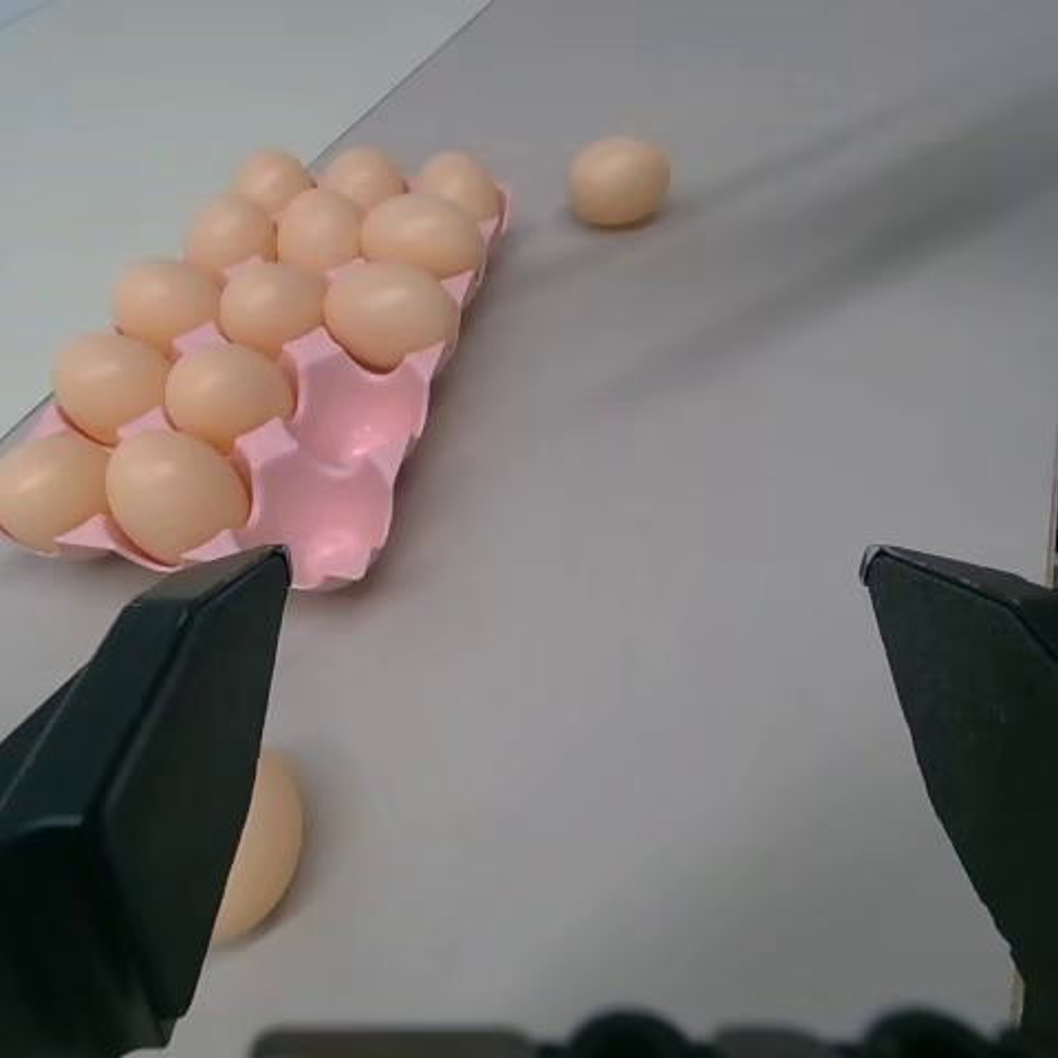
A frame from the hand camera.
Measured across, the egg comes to two inches.
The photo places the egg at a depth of fifteen inches.
